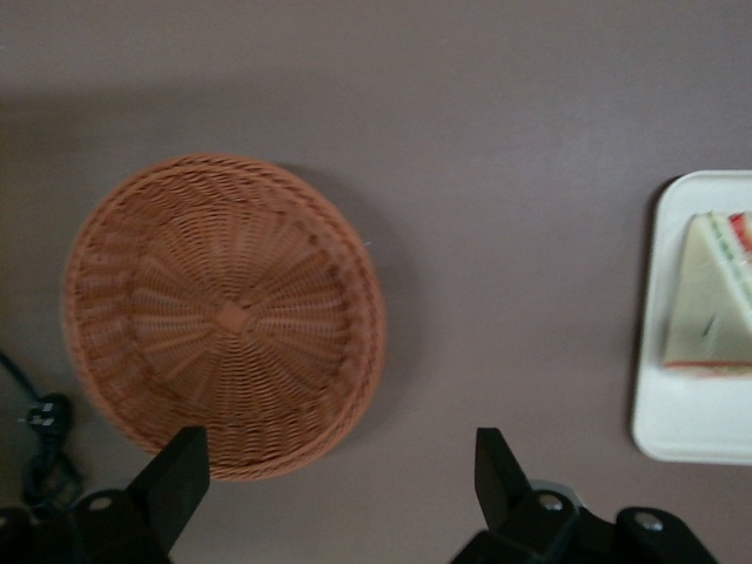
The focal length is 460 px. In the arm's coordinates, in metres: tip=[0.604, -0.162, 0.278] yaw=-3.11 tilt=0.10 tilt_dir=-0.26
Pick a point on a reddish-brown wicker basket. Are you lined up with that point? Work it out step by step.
Reddish-brown wicker basket: pixel (223, 311)
Going straight down, the gripper lands at: (392, 303)
Error right in the image ≈ -0.161 m
Error up in the image ≈ -0.007 m
Image right, in the arm's axes = (cos(yaw), sin(yaw)) = (cos(-3.11), sin(-3.11)) = (-1.000, -0.032)
Image up, in the arm's axes = (-sin(yaw), cos(yaw)) = (0.032, -1.000)
Move = error right × image right + error up × image up = -0.161 × (-1.000, -0.032) + (-0.007) × (0.032, -1.000) = (0.161, 0.012) m
Target = tip + move = (0.604, -0.162) + (0.161, 0.012) = (0.765, -0.150) m
Length of the move = √(0.161² + 0.012²) = 0.161 m
Lined up (within 0.02 m)? 0.161 ≥ 0.02, so no
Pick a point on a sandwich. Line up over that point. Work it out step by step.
Sandwich: pixel (712, 297)
Going straight down, the gripper lands at: (392, 303)
Error right in the image ≈ 0.284 m
Error up in the image ≈ 0.007 m
Image right, in the arm's axes = (cos(yaw), sin(yaw)) = (cos(-3.11), sin(-3.11)) = (-1.000, -0.032)
Image up, in the arm's axes = (-sin(yaw), cos(yaw)) = (0.032, -1.000)
Move = error right × image right + error up × image up = 0.284 × (-1.000, -0.032) + 0.007 × (0.032, -1.000) = (-0.284, -0.016) m
Target = tip + move = (0.604, -0.162) + (-0.284, -0.016) = (0.320, -0.178) m
Length of the move = √((-0.284)² + (-0.016)²) = 0.284 m
Lined up before moving (within 0.02 m)? 0.284 ≥ 0.02, so no
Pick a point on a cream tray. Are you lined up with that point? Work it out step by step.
Cream tray: pixel (682, 423)
Going straight down, the gripper lands at: (392, 303)
Error right in the image ≈ 0.273 m
Error up in the image ≈ -0.115 m
Image right, in the arm's axes = (cos(yaw), sin(yaw)) = (cos(-3.11), sin(-3.11)) = (-1.000, -0.032)
Image up, in the arm's axes = (-sin(yaw), cos(yaw)) = (0.032, -1.000)
Move = error right × image right + error up × image up = 0.273 × (-1.000, -0.032) + (-0.115) × (0.032, -1.000) = (-0.277, 0.106) m
Target = tip + move = (0.604, -0.162) + (-0.277, 0.106) = (0.327, -0.056) m
Length of the move = √((-0.277)² + 0.106²) = 0.297 m
Lined up (within 0.02 m)? 0.297 ≥ 0.02, so no
